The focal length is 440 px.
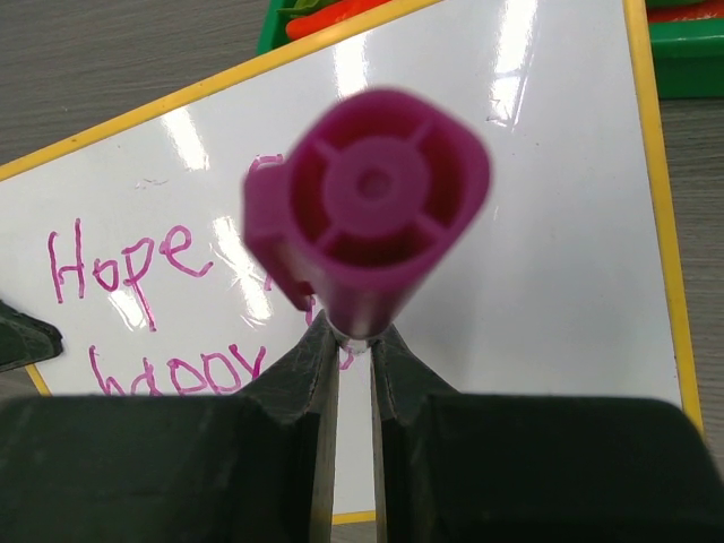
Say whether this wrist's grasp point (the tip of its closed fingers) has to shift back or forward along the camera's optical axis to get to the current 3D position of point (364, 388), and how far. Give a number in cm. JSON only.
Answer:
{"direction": "forward", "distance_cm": 4.2}

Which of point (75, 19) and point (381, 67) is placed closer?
point (381, 67)

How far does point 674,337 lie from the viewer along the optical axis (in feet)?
0.534

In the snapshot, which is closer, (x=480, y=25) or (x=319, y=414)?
(x=319, y=414)

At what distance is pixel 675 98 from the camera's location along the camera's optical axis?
0.806 feet

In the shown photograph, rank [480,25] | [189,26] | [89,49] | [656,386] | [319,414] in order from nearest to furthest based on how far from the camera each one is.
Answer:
[319,414]
[480,25]
[656,386]
[189,26]
[89,49]

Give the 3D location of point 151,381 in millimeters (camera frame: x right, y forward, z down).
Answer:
(-104, 215, 54)

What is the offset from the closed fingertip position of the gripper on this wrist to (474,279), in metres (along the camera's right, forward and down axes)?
(0.045, 0.019, -0.015)

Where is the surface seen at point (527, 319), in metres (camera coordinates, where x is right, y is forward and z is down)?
(0.063, 0.169, 0.019)

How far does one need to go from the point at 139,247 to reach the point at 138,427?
0.180 meters

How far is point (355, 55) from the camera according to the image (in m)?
0.151

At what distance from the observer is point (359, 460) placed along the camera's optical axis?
0.205 metres

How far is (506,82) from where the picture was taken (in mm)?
146

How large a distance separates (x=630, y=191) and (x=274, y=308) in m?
0.142

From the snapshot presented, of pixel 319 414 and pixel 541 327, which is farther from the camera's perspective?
pixel 541 327

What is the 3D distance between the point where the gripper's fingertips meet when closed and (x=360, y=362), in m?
0.043

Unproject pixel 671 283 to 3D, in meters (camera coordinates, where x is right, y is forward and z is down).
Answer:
(0.110, 0.157, 0.004)

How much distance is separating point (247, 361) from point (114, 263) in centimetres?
7.4

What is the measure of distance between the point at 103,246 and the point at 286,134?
0.100 metres

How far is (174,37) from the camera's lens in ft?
1.297

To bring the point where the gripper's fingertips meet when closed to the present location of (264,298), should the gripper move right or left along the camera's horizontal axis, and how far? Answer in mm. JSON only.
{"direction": "left", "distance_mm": 40}

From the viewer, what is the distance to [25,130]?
1.408ft

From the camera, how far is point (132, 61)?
1.329ft

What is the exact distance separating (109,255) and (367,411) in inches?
5.28

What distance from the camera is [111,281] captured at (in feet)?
0.657

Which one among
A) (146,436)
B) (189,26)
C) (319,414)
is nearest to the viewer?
(146,436)

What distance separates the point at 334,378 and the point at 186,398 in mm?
66
